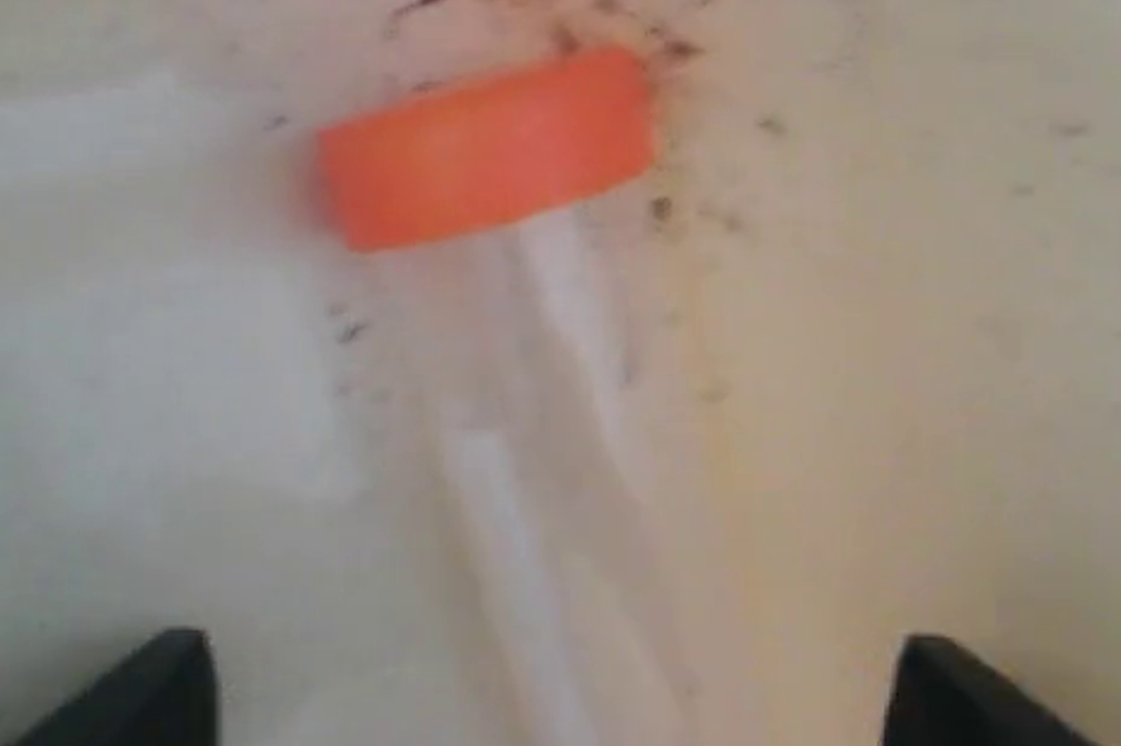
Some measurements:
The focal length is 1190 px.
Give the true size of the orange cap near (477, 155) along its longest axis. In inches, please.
My estimate is 1.3 inches.

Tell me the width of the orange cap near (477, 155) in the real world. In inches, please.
My estimate is 0.5 inches.

